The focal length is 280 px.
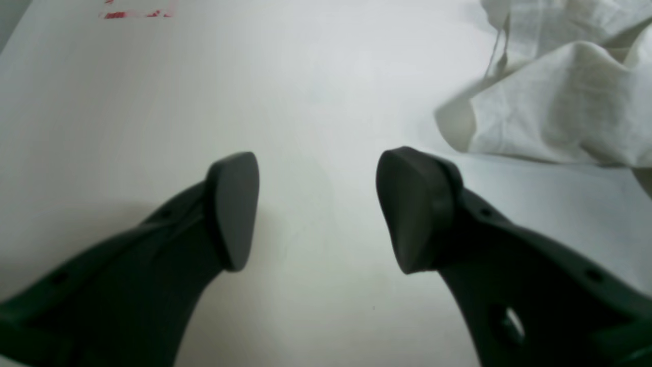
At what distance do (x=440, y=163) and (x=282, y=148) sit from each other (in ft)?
0.451

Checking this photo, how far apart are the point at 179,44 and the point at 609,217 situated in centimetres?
35.2

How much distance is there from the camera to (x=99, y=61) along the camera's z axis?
262mm

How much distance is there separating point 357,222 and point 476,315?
4.07 inches

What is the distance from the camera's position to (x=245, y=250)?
0.096 meters

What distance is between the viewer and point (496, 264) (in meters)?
0.067

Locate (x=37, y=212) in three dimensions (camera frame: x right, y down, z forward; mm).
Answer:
(-225, 20, 208)

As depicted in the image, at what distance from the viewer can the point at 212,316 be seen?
0.165 metres

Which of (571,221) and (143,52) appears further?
(143,52)

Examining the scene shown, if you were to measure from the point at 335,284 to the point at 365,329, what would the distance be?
1.11 inches

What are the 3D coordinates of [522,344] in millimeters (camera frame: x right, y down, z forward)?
(43, 35, 61)

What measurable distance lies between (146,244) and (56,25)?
39.0 centimetres

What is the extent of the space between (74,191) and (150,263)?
0.704ft

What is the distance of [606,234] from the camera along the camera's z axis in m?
0.158

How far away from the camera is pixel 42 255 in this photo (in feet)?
0.635

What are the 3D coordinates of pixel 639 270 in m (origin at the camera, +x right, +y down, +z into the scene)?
(0.170, 0.046, 0.149)

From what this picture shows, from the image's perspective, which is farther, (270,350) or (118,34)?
(118,34)

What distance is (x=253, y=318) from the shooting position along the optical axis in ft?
0.529

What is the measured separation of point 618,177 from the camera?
6.60 inches

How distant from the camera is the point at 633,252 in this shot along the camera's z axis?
15.3 centimetres

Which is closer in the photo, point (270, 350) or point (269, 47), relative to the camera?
point (270, 350)
